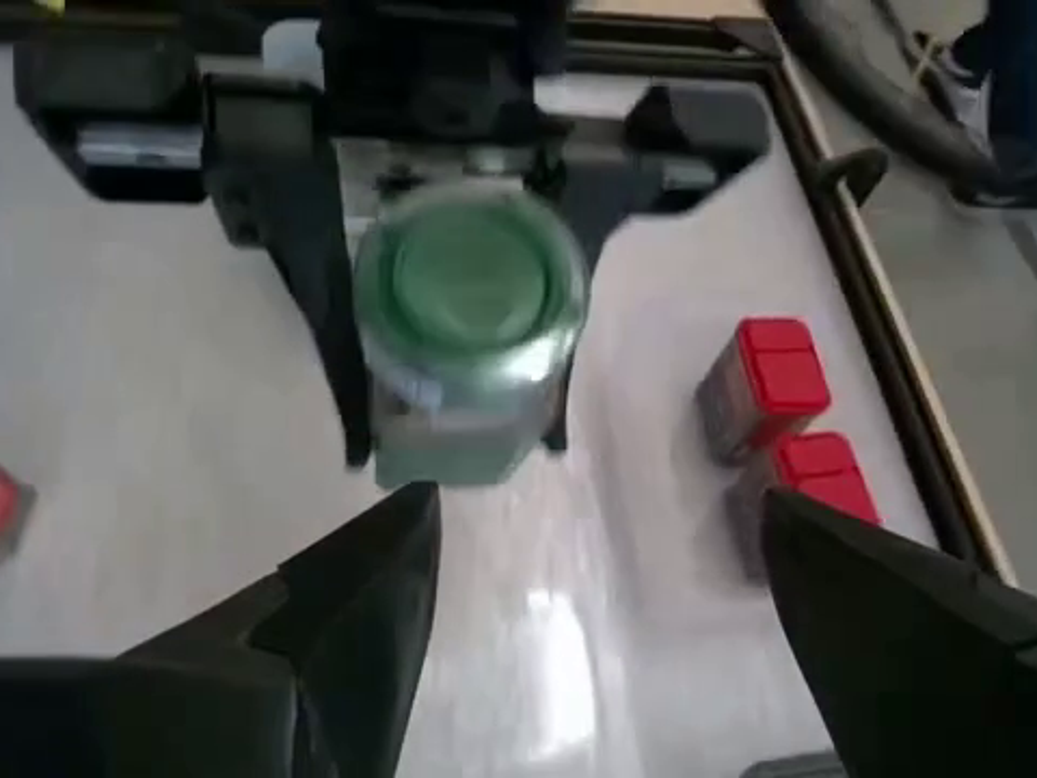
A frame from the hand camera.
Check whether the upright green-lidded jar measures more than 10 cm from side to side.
no

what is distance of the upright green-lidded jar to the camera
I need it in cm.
13.2 cm

